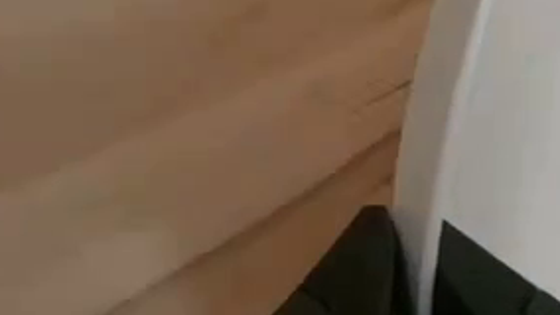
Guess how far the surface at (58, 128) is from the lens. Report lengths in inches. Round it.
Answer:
7 inches.
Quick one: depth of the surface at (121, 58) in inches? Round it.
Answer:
7 inches.
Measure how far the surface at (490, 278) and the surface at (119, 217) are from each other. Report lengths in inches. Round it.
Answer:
5 inches.
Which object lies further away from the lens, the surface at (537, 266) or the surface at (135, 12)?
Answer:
The surface at (135, 12).
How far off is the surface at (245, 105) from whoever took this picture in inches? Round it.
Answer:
7 inches.
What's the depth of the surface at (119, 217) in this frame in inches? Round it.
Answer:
7 inches.
